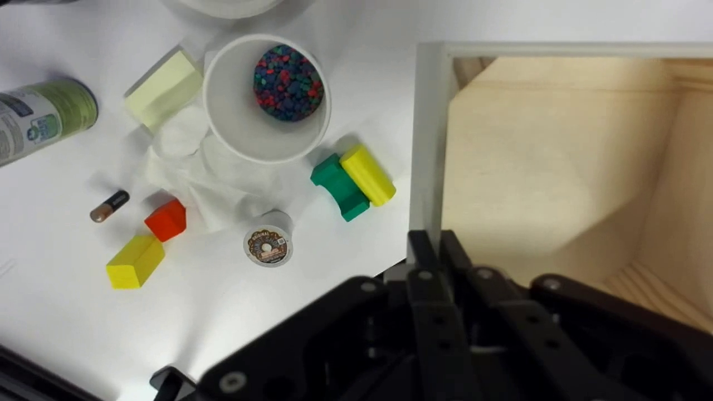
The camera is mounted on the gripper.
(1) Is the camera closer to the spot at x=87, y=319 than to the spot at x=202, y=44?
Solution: no
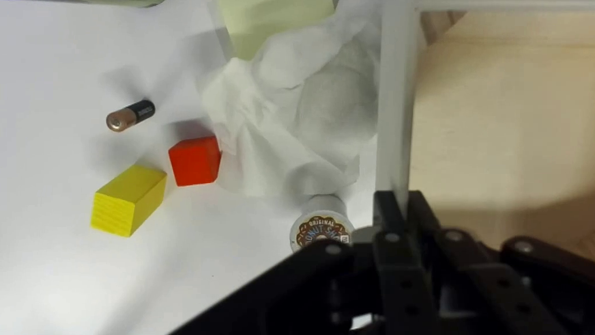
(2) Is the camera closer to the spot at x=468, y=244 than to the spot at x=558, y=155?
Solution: yes
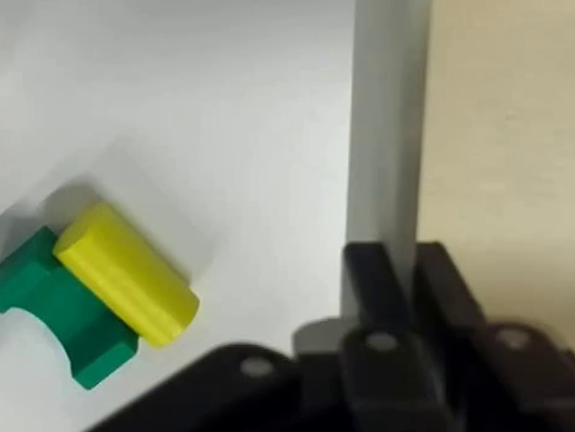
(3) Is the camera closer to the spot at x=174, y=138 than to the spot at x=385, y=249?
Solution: no
